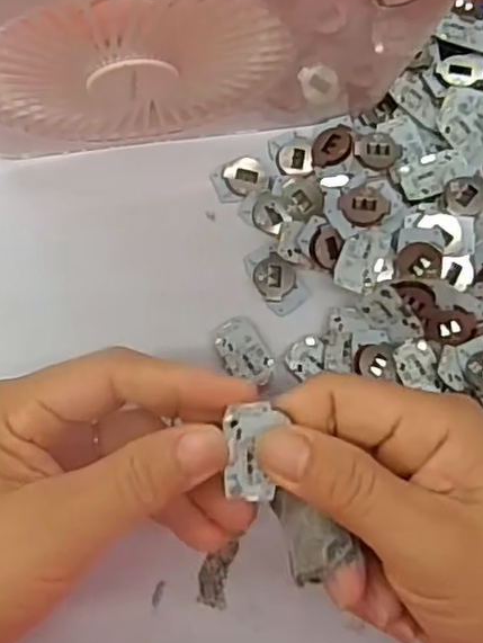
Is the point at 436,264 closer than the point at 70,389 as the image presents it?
No

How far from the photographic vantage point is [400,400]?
0.788ft

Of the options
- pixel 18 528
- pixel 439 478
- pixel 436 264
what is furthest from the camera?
pixel 436 264

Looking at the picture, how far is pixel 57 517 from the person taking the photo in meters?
0.214

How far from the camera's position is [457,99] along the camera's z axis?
32.6 centimetres

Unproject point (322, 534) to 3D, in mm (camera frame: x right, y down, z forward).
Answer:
(24, 65, 238)

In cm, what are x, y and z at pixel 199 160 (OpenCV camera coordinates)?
(-1.9, -7.5, 32.4)

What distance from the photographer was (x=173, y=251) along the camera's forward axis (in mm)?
318

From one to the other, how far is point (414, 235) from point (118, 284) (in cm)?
13.0

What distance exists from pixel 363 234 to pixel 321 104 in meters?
0.064

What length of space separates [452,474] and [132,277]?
6.04 inches

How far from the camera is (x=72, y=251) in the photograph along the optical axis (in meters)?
0.313

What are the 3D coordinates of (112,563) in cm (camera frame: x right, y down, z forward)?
(-5.4, 9.7, 30.0)

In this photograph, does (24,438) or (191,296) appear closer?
(24,438)

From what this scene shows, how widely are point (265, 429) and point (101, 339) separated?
0.106 m

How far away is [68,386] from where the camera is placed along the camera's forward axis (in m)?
0.227

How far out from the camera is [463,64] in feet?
1.083

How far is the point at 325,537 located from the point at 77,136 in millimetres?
189

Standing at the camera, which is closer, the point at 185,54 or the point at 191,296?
the point at 185,54

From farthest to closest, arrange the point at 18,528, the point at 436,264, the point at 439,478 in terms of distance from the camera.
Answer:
the point at 436,264
the point at 439,478
the point at 18,528

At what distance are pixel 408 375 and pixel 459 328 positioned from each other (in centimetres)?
2.9

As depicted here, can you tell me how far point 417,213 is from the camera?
31.9 cm

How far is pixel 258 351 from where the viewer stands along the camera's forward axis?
312 millimetres
